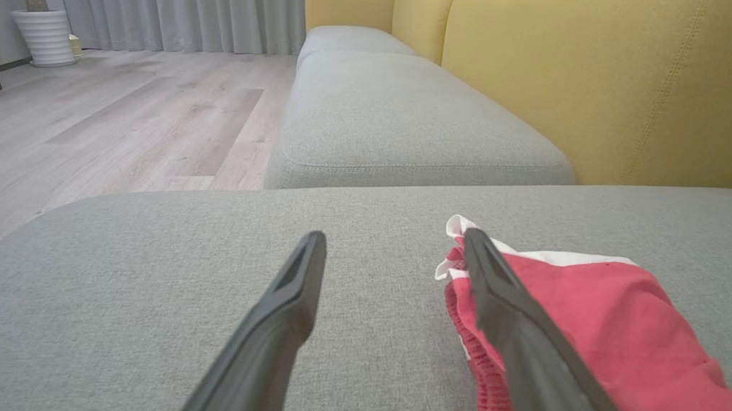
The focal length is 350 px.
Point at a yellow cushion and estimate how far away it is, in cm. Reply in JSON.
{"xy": [645, 56], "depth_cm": 55.0}
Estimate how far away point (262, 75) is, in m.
2.59
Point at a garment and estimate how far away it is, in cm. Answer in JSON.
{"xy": [607, 303], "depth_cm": 18.8}
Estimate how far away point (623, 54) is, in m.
0.59
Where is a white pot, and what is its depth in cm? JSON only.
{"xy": [44, 24], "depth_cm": 230.1}
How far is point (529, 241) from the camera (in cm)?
31.7
